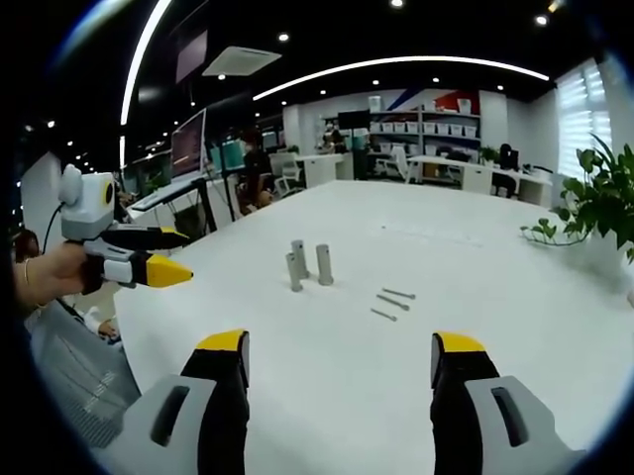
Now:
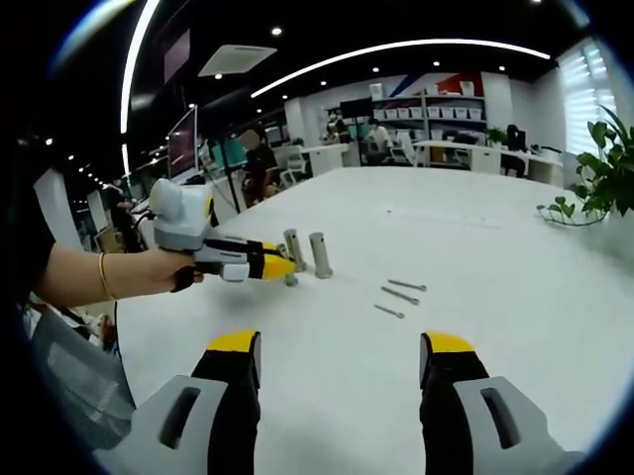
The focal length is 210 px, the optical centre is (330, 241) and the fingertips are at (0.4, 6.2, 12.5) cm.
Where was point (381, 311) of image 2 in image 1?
[376, 314]
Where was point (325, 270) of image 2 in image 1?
[327, 278]
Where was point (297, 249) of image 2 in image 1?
[303, 258]
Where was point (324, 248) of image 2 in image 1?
[328, 259]
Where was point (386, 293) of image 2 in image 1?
[381, 300]
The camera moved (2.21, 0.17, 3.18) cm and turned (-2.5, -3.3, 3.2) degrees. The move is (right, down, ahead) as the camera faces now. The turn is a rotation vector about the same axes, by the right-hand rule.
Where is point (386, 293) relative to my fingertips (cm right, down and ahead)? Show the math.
Match in image 1: (381, 300)
Lens distortion: small
Without the rotation = (381, 300) rotated by (2.5, 3.3, -3.2) degrees = (396, 288)
Shift in x = 396 − 386 = 10 px
Pixels from centre = 396 − 330 = 66 px
Depth = (focal length × move right − pixels from centre × move ahead) / shift = (210 × 2.21 − 66 × 3.18) / 10 = (464.1 − 209.88) / 10 = 254.22 / 10 = 25.4 cm
Right of the camera ≈ 7.1 cm
Down from the camera ≈ 6.6 cm
From the fingertips = (right, down, depth) − fingertips = (7.1, 6.6, 25.4) − (0.4, 6.2, 12.5) = (6.7, 0.4, 12.9) cm
Between the fingers? no
